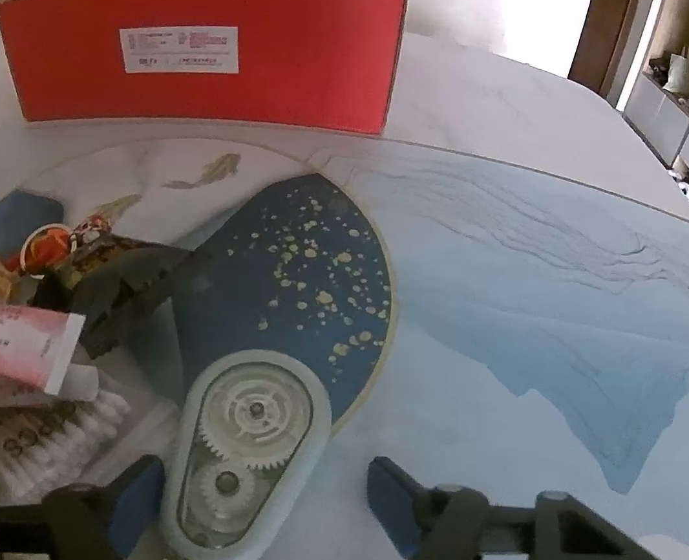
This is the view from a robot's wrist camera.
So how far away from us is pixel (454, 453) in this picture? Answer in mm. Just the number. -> 172
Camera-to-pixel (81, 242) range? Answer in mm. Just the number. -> 198
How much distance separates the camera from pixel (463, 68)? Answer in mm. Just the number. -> 463
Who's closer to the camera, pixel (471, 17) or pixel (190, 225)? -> pixel (190, 225)
